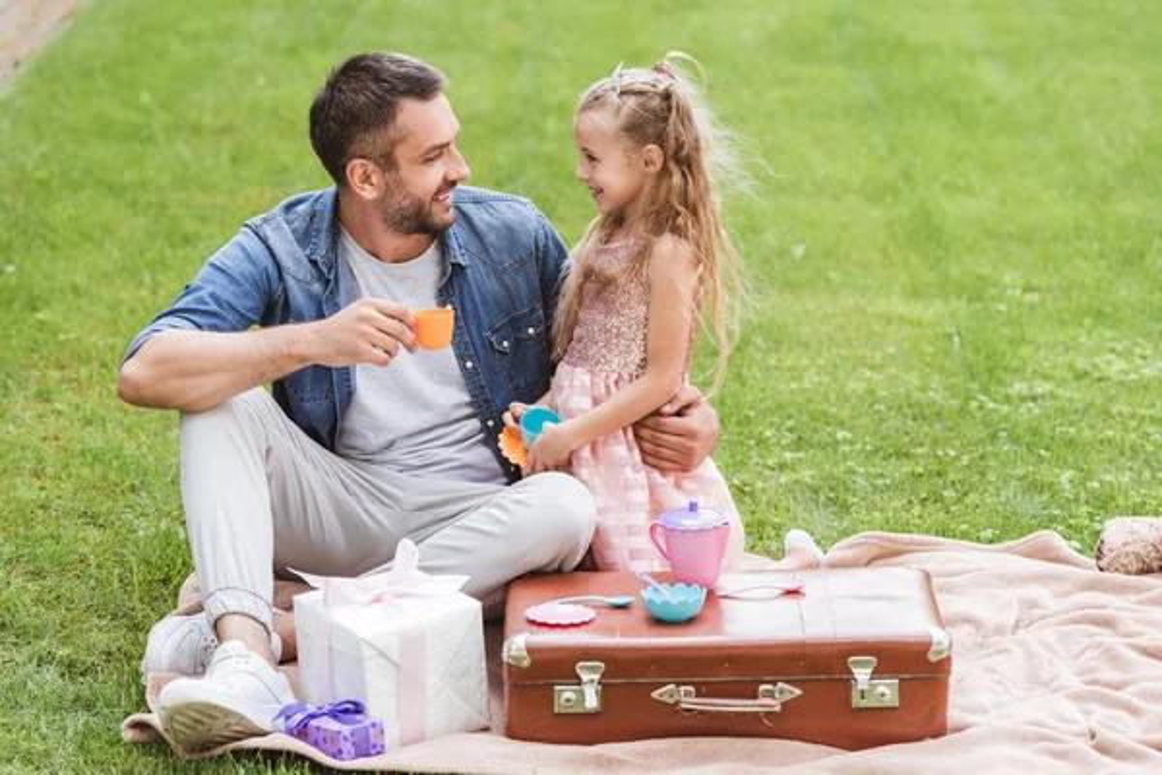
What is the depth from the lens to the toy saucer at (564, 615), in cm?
597.2
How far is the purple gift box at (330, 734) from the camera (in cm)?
576.6
